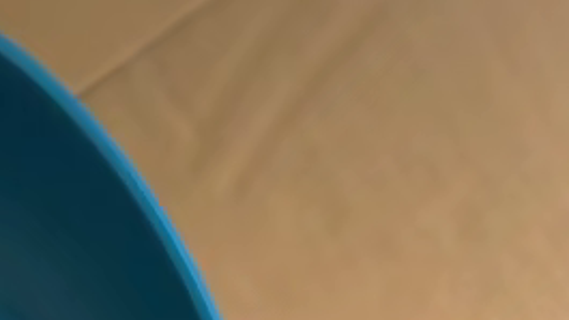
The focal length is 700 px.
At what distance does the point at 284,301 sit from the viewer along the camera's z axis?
0.47 meters

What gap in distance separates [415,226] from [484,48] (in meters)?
0.12

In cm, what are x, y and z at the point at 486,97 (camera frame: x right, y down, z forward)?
(10.3, -3.1, 36.3)

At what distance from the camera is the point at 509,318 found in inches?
16.87

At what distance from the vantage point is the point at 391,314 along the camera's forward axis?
453 mm

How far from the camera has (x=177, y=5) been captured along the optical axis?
1.273 ft

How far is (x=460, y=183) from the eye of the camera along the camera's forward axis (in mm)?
391

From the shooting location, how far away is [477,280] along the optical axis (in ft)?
1.38

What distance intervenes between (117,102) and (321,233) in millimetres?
148

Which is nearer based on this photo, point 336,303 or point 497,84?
point 497,84

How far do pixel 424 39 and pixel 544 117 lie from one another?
73 millimetres

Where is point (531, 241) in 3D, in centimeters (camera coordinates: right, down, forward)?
(14.2, 4.7, 39.6)

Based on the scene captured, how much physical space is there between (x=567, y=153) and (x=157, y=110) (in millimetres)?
233

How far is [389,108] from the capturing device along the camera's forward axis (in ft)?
1.25

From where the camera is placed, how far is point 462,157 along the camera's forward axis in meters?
0.38

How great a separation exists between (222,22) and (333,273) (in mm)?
173

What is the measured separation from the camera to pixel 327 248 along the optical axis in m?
0.44

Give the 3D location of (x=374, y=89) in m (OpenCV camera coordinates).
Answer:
(0.048, -0.037, 0.378)

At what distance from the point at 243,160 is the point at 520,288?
0.18 m
